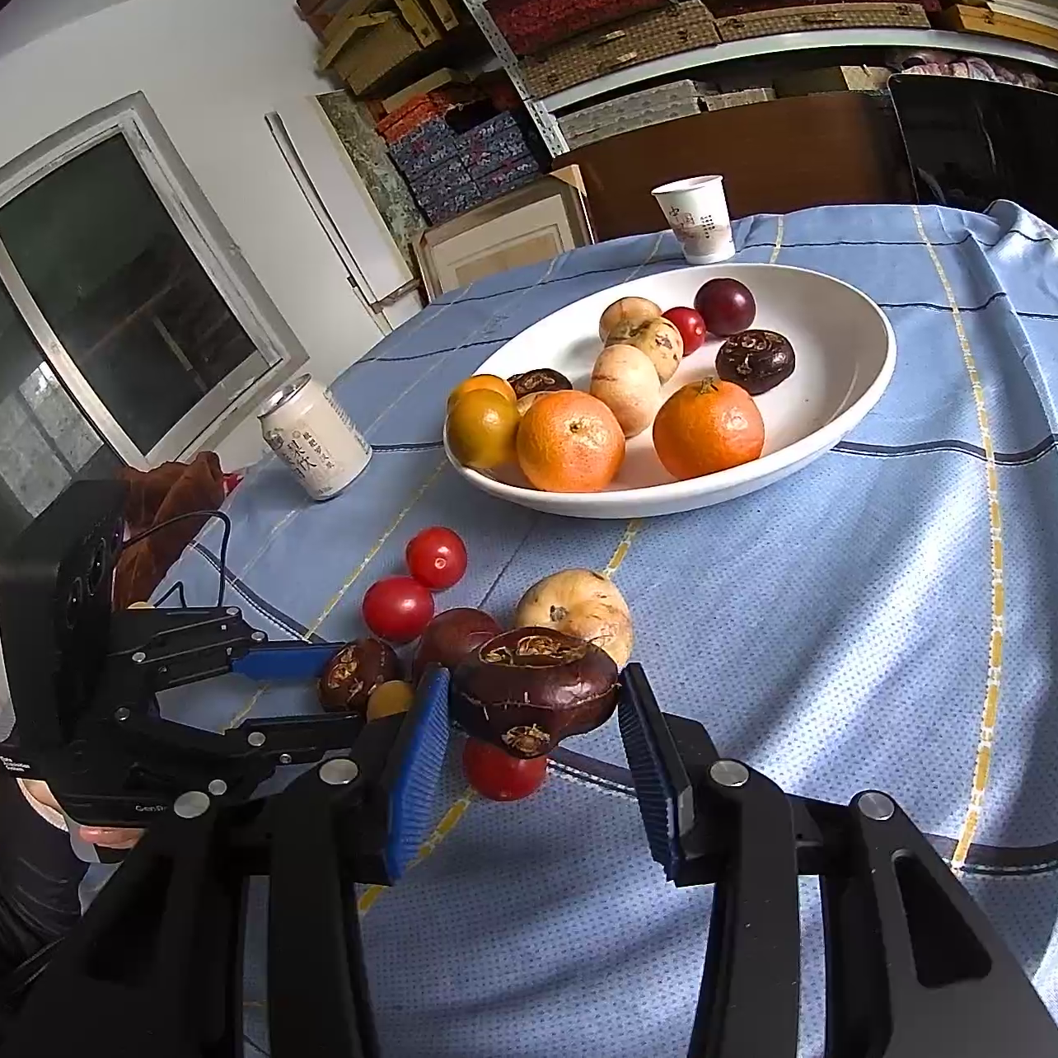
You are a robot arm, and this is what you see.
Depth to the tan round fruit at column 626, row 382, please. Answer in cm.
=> Somewhere near 22.6 centimeters.
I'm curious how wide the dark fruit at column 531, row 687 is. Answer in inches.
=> 1.5 inches wide.
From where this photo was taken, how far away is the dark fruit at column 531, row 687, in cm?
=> 10.9 centimeters, roughly.
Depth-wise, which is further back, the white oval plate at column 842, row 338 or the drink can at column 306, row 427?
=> I think the drink can.
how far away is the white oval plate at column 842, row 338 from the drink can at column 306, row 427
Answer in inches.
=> I'd say 14.1 inches.
